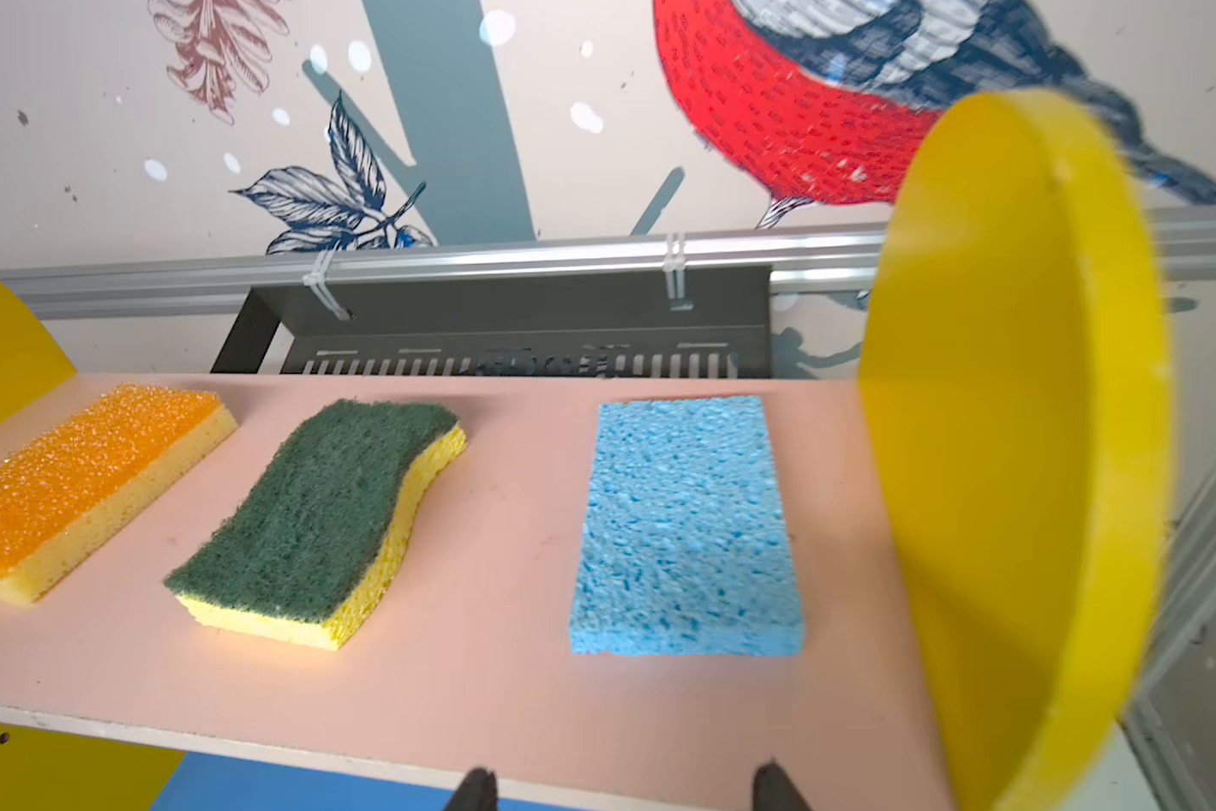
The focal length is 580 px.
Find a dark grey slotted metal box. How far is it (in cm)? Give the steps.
Location: (517, 349)
Opposite edges: (236, 321), (769, 321)
Size in the image = 769 - 236 = 533 px
Physical size ≈ 40.9 cm
Distance from the camera = focal length * physical size / size in the image = 580 * 40.9 / 533 = 44.5 cm
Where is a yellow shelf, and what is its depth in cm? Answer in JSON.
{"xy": [482, 669], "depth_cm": 19.3}
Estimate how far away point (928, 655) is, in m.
0.176
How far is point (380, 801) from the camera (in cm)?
42.4
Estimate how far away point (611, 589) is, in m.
0.194
